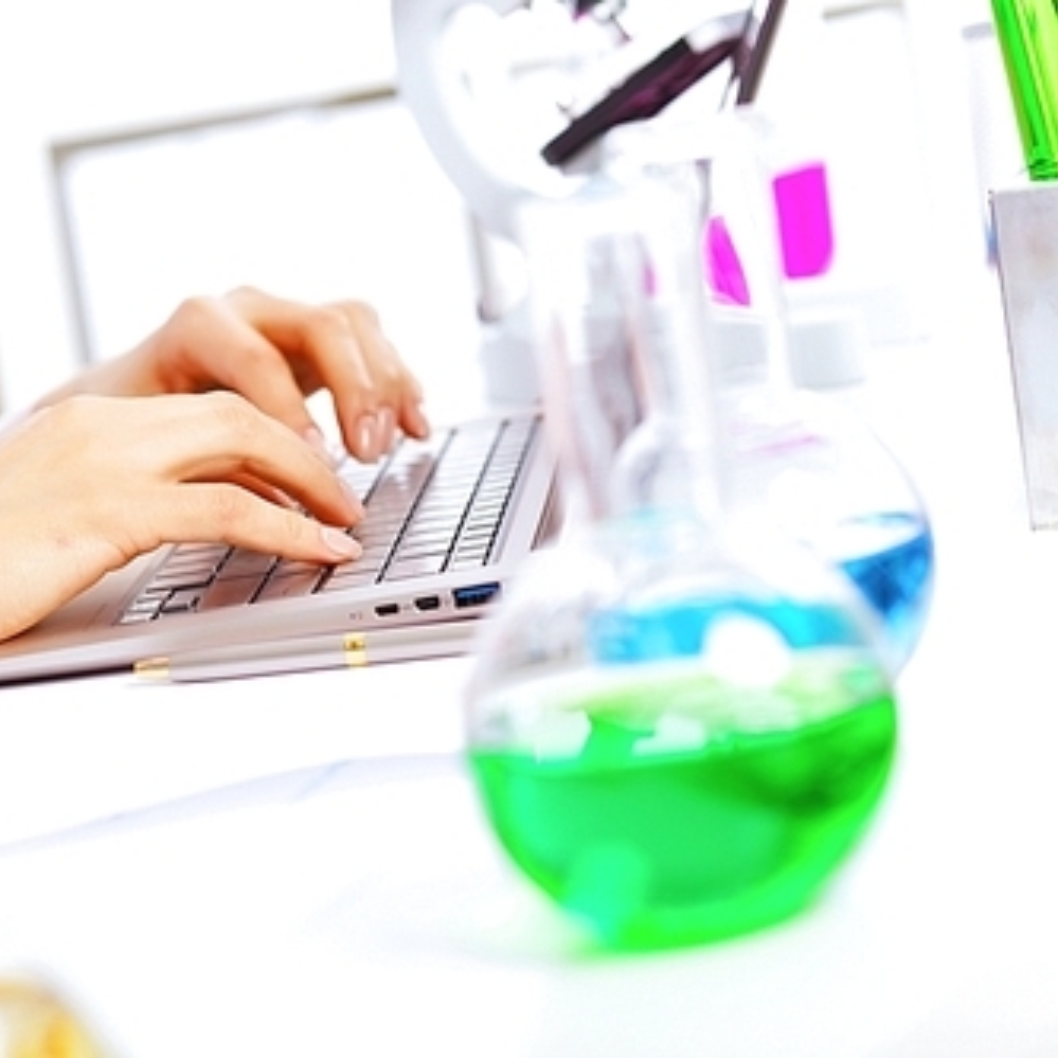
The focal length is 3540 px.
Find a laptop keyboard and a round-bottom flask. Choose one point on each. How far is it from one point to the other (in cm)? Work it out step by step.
Laptop keyboard: pixel (392, 529), depth ~ 97.7 cm
Round-bottom flask: pixel (668, 624), depth ~ 64.6 cm
Difference in the image plane ~ 4.3 cm
Depth difference = 97.7 - 64.6 = 33.1 cm
Distance = sqrt(difference in the image plane**2 + depth difference**2) = sqrt(4.3**2 + 33.1**2) = 33.4 cm
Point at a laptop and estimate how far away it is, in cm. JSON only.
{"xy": [258, 595], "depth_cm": 92.4}
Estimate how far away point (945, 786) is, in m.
0.707
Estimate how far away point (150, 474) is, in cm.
94.4
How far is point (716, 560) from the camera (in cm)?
65.0
